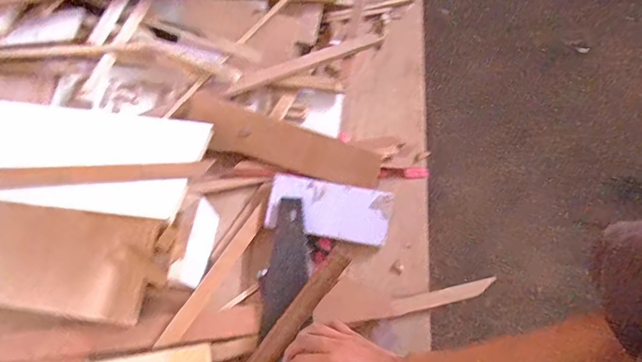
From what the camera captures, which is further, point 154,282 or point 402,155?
point 402,155

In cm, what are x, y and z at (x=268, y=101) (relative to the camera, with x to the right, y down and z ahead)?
(-9.2, -13.9, 75.7)

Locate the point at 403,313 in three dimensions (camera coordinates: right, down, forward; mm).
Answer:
(128, 205, 668)

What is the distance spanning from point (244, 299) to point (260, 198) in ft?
0.530

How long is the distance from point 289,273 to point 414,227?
217 mm

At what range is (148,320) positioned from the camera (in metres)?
0.645

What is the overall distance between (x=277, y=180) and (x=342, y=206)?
11.4 cm

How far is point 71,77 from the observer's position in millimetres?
761

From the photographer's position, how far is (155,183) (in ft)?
1.982

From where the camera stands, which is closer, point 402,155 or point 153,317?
point 153,317

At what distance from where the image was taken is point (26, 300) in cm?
64.4

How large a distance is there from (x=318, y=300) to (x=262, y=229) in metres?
0.143

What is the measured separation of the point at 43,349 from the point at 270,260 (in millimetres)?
347

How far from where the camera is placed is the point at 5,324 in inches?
24.56

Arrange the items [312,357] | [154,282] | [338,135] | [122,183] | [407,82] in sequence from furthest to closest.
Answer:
[407,82]
[338,135]
[154,282]
[122,183]
[312,357]

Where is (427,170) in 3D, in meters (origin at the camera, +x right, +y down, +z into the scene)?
(0.185, -0.017, 0.748)

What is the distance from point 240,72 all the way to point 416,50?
329 millimetres

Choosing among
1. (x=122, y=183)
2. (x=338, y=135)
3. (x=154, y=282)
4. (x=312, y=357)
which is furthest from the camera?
(x=338, y=135)

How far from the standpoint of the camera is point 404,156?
0.792 meters

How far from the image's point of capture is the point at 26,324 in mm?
630

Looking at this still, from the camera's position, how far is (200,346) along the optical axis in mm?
631

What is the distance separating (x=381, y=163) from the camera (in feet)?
2.429
